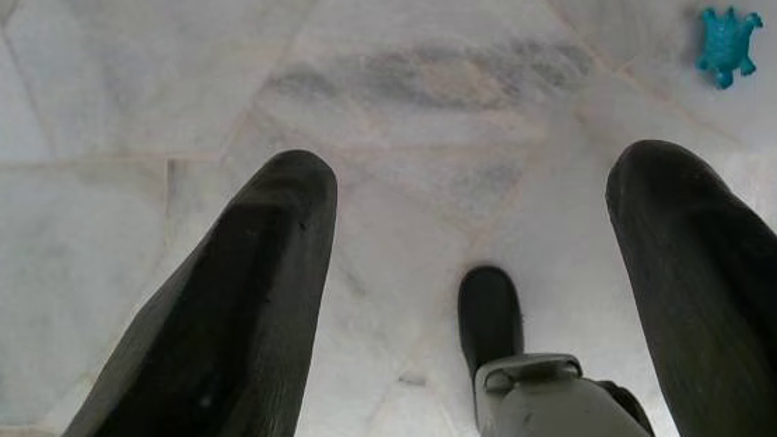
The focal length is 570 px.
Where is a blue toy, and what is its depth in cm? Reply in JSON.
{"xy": [727, 44], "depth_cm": 63.3}
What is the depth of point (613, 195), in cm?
10.2
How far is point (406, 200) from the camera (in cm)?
66.0
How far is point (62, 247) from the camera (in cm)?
68.0
